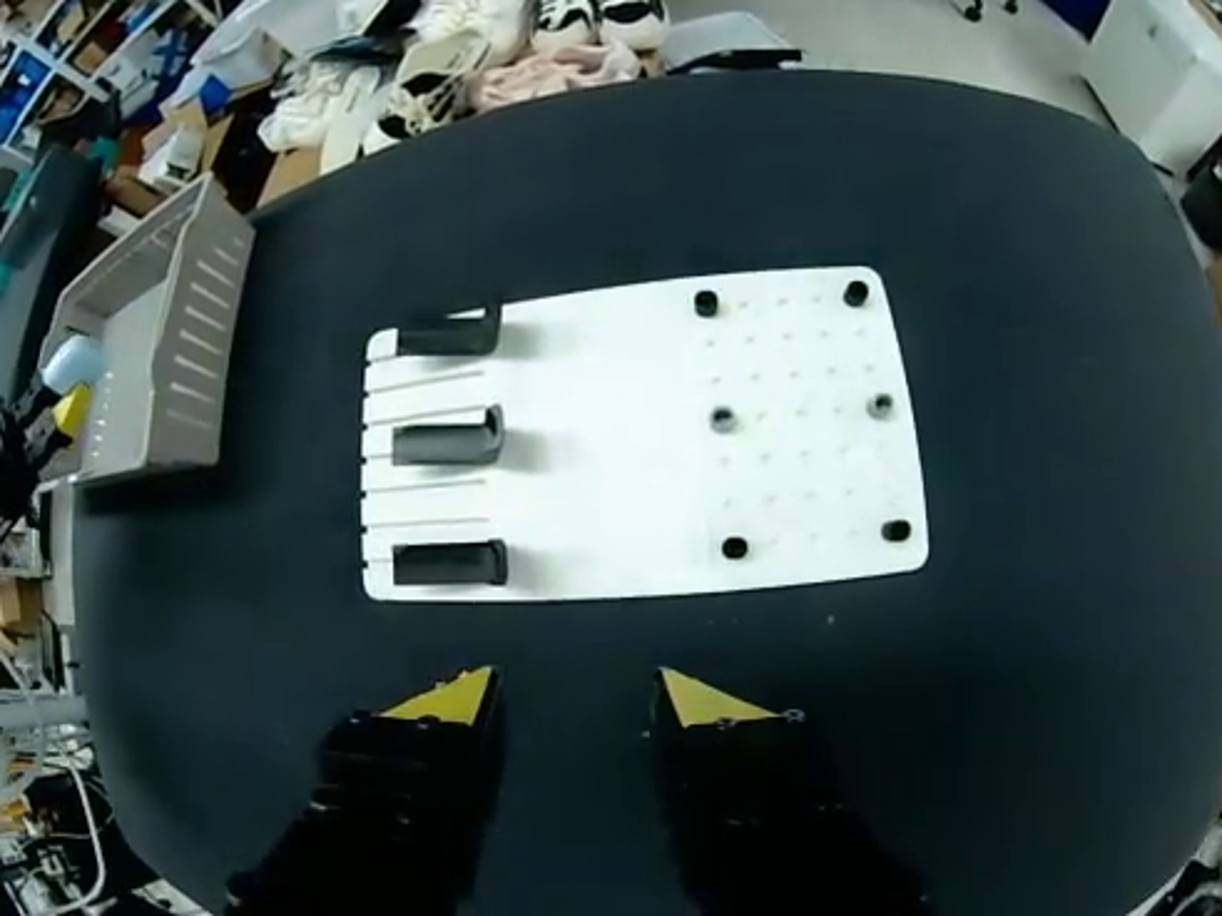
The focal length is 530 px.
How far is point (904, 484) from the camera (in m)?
0.220
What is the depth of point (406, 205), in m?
0.324
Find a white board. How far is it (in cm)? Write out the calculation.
Pixel: (643, 471)
Edges: (622, 287), (649, 595)
Apparent size = sqrt((649 - 622)^2 + (595 - 287)^2) = 309 px
Physical size ≈ 15.9 cm
Distance from the camera = focal length * physical size / apparent size = 530 * 15.9 / 309 = 27.3 cm
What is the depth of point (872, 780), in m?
0.209
